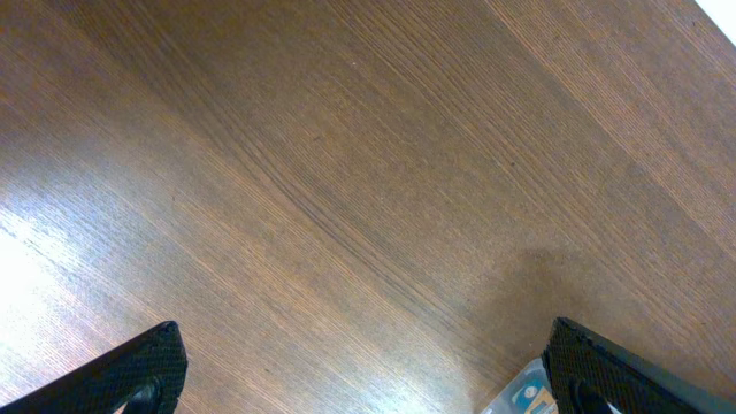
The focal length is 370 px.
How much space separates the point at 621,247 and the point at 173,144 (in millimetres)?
474

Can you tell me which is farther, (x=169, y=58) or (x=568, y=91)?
(x=568, y=91)

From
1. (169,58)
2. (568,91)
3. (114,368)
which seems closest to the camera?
(114,368)

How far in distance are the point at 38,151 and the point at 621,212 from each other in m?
0.590

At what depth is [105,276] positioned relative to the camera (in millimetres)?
372

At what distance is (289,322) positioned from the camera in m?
0.387

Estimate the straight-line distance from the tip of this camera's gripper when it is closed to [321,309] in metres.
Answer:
0.305

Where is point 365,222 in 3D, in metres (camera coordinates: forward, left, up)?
(0.379, 0.004, -0.015)

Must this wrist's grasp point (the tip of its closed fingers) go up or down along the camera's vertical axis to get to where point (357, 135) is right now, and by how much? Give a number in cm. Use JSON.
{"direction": "up", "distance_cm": 10.6}

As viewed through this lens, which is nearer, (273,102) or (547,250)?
(273,102)

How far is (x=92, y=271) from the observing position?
1.216ft

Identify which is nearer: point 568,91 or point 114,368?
point 114,368

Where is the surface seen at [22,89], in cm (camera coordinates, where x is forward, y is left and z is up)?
(34.8, 32.6, 11.2)

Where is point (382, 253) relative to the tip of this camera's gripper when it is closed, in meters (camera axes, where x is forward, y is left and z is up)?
(0.288, -0.015, -0.013)

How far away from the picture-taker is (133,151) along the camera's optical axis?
35.9 centimetres

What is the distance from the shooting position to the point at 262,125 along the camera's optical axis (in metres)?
0.363

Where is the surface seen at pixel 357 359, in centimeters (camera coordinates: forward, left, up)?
(39.6, 1.3, -16.1)

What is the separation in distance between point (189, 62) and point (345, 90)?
5.93 inches

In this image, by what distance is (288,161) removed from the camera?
0.368 meters

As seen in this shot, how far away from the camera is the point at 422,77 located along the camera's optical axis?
36.6cm

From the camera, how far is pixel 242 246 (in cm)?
37.5

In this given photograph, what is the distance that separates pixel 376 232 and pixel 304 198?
0.081 m

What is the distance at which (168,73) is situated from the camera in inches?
13.90

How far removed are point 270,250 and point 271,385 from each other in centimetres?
14.7

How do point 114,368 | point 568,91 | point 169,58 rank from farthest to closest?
point 568,91 > point 169,58 > point 114,368

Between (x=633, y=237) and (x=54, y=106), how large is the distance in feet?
1.961

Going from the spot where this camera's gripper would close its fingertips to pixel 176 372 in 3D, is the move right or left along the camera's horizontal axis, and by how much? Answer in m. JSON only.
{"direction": "left", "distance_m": 0.047}
